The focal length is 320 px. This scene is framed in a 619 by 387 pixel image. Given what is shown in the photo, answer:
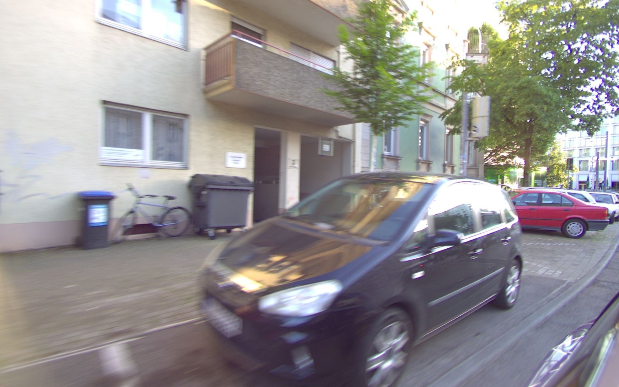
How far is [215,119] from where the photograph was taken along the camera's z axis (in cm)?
831

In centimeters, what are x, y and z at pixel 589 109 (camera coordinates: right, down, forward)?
(1350, -367, 1523)

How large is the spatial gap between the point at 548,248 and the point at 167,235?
30.0 feet

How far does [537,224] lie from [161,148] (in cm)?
1134

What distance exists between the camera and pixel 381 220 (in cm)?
403

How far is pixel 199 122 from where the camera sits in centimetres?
799

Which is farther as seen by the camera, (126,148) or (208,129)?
(208,129)

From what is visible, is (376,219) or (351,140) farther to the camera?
(351,140)

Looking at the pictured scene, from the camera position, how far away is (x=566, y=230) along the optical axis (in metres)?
9.95

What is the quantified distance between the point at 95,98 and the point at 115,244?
285cm

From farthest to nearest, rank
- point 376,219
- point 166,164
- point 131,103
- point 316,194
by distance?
point 166,164
point 131,103
point 376,219
point 316,194

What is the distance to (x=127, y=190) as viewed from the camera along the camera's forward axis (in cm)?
695

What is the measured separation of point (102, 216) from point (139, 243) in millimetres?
852

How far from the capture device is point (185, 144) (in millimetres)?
7930

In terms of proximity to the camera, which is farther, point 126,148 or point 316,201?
point 126,148

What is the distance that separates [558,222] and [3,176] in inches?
549

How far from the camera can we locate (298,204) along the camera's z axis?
349 centimetres

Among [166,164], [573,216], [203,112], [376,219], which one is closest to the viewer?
[376,219]

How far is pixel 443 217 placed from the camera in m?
3.25

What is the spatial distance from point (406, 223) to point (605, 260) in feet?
16.7

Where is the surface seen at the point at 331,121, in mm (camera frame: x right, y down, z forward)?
(904, -2252, 11007)

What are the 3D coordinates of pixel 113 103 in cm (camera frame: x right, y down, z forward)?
(-405, -176, 674)

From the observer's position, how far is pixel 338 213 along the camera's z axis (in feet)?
12.8
